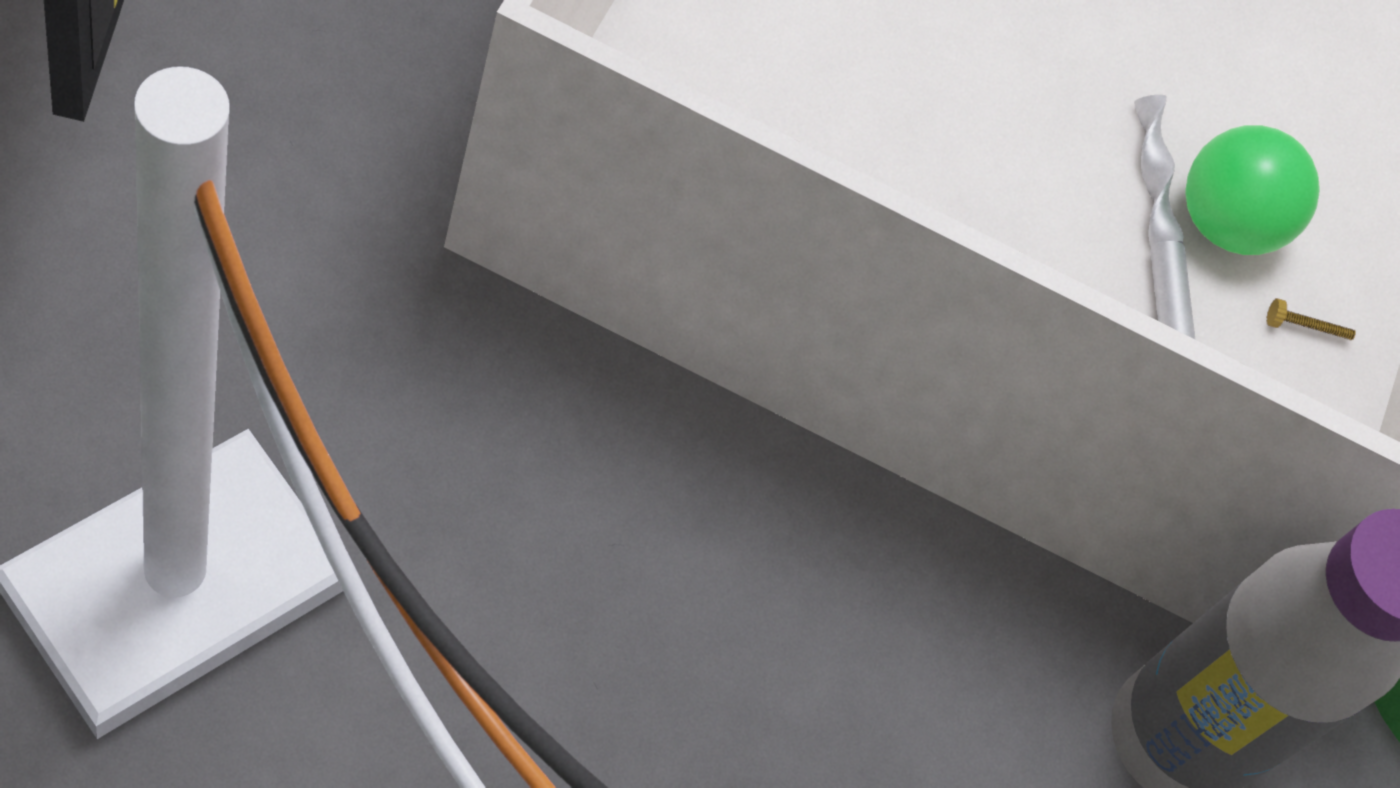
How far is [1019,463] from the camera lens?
624 mm

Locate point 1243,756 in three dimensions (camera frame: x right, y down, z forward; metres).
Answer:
(0.149, 0.099, 0.587)

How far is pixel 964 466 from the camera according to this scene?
638mm

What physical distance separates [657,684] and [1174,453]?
0.158m

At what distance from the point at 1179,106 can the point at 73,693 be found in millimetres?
418

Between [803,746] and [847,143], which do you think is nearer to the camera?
[803,746]

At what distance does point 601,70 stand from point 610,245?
76 millimetres

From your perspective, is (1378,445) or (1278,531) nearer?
(1378,445)

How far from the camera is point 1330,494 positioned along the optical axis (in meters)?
0.575

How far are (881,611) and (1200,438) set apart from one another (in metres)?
0.112

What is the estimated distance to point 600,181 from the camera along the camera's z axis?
0.596 meters

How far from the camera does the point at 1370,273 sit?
72.9 centimetres

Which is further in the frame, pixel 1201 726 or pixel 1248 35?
pixel 1248 35

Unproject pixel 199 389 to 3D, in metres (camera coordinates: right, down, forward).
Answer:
(-0.110, -0.001, 0.470)

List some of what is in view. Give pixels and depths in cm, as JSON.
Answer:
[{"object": "bolt", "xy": [1283, 314], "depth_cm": 70.2}]

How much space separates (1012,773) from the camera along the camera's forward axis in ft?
2.036

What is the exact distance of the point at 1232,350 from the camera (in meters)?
0.702

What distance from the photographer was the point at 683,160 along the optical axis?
0.572 metres
